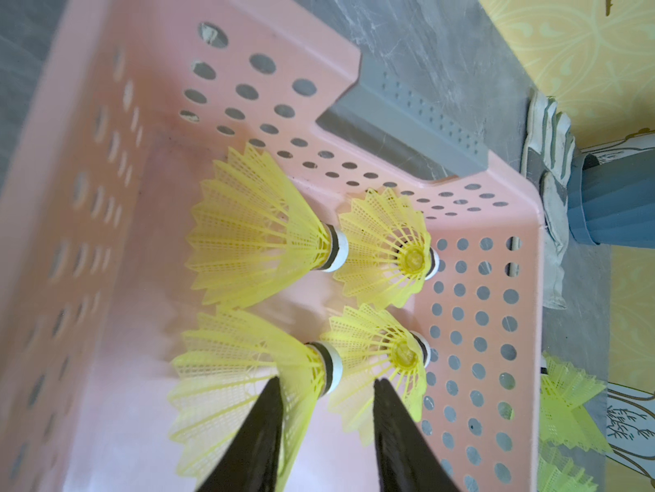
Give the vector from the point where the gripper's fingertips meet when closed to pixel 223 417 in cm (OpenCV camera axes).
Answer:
(-4.8, 2.9, 3.6)

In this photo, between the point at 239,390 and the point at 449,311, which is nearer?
the point at 239,390

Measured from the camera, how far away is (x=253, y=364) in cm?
12.9

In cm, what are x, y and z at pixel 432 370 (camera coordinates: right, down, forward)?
(7.3, 8.1, 19.5)

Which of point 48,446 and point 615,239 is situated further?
point 615,239

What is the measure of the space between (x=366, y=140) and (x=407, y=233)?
74 millimetres

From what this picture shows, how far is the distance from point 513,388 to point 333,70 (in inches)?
6.99

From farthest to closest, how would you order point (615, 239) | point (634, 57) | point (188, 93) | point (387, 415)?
point (615, 239)
point (634, 57)
point (188, 93)
point (387, 415)

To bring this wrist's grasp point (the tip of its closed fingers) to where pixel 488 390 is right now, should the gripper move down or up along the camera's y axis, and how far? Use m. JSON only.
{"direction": "down", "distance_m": 0.032}

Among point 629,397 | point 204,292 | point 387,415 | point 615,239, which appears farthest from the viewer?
point 629,397

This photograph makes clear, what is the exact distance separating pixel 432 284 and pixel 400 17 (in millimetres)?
203

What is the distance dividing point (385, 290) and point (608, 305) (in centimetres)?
60.3

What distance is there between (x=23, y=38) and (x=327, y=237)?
0.141m

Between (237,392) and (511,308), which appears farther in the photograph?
(511,308)

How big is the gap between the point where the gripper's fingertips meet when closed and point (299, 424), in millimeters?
20

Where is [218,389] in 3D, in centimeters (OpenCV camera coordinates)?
(-5.2, 6.3, 13.1)

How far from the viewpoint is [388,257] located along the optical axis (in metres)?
0.177

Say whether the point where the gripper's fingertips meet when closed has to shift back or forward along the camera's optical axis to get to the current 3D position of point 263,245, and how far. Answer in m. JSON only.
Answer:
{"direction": "forward", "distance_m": 0.035}

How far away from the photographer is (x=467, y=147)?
0.389 ft

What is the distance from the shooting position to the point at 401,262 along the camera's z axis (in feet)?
0.551

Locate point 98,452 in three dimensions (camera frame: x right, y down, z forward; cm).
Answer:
(-9.3, 7.8, 11.2)

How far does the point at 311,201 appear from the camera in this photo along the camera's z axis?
168 millimetres

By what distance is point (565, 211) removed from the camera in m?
0.396

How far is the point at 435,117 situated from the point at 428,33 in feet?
0.634

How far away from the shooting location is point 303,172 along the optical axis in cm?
15.1

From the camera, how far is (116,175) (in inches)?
3.34

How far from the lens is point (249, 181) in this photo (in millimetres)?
124
